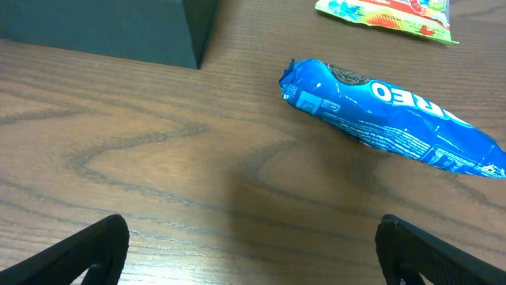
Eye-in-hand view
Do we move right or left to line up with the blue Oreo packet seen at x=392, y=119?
right
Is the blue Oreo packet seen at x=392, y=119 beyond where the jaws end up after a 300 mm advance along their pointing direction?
no
